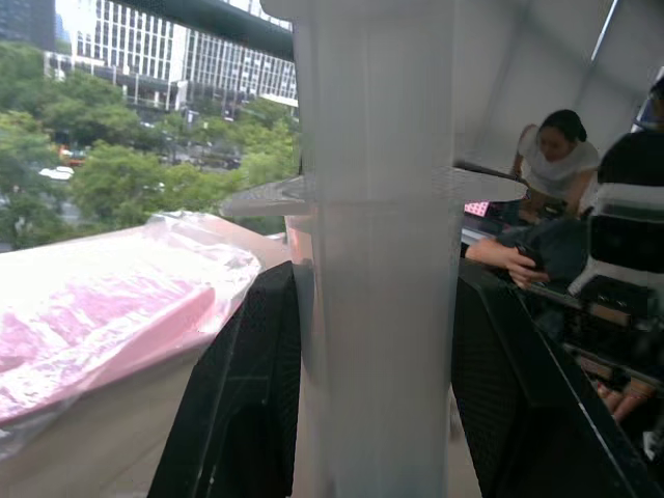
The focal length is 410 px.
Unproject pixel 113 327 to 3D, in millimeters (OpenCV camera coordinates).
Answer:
(-212, 74, 401)

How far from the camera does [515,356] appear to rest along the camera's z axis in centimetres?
6.2

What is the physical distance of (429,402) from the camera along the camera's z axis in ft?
0.279

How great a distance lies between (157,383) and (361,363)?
0.350 meters

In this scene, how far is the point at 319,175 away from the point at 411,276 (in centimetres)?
2.5

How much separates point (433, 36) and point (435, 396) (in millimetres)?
68

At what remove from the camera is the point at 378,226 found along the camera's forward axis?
75mm

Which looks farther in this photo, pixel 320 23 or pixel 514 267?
pixel 514 267

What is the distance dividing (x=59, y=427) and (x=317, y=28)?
1.173ft

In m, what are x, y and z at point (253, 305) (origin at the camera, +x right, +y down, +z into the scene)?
(-0.014, 0.010, 0.076)

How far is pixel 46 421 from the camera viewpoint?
1.019 ft

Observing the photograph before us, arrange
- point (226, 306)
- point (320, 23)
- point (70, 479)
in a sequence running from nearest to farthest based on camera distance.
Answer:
1. point (320, 23)
2. point (70, 479)
3. point (226, 306)

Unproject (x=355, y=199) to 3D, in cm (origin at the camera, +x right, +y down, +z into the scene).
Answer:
(0.4, -0.9, 7.3)

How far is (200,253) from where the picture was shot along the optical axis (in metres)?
0.597

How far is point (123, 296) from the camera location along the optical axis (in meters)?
0.455

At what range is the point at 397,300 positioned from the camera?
0.257 ft

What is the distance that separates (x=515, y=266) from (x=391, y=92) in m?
0.917

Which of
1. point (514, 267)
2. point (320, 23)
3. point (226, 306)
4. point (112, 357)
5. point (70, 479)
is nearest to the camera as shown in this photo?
point (320, 23)

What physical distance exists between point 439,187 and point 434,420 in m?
0.049

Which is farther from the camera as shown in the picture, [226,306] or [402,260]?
[226,306]

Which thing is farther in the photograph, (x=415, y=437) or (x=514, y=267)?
(x=514, y=267)

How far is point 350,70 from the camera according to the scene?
0.069 metres

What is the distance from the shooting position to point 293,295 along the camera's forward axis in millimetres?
86
